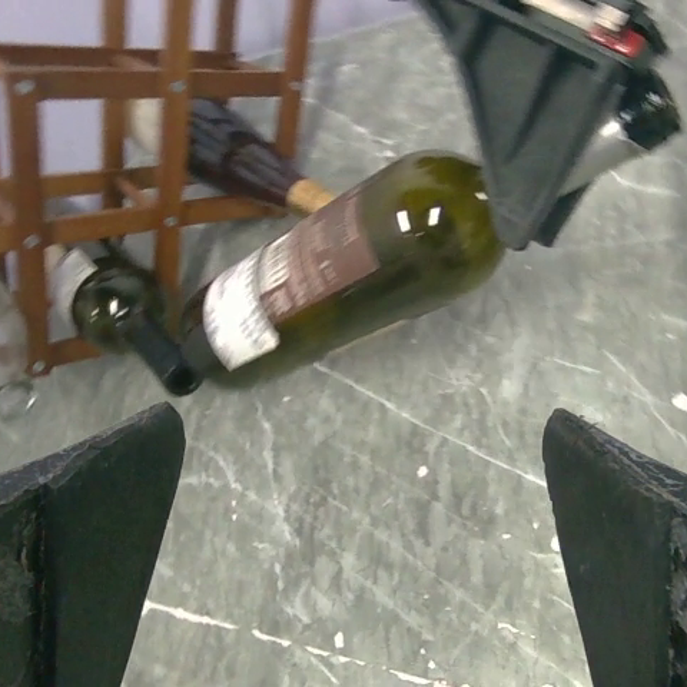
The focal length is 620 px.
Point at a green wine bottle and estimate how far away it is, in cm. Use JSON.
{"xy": [394, 249], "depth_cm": 28.5}
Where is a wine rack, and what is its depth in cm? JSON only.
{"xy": [112, 72], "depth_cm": 43.1}
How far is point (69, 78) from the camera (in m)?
0.414
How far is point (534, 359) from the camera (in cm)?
40.0
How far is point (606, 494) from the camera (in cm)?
10.6
